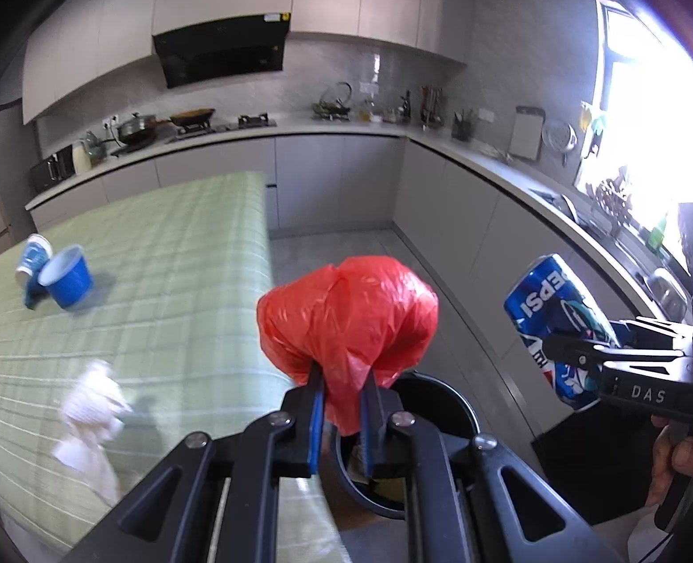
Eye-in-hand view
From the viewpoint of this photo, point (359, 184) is 174 centimeters away.
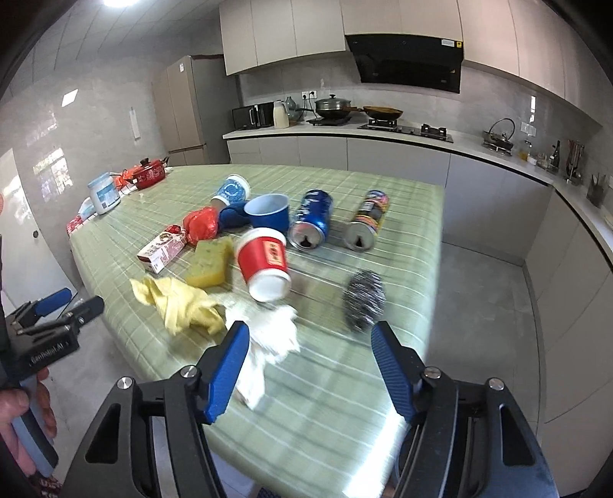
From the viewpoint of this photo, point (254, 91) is 205 centimeters away.
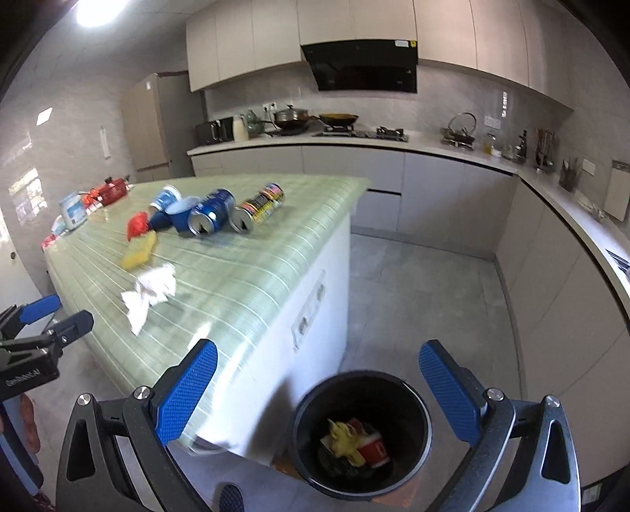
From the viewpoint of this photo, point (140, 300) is 26 centimeters away.
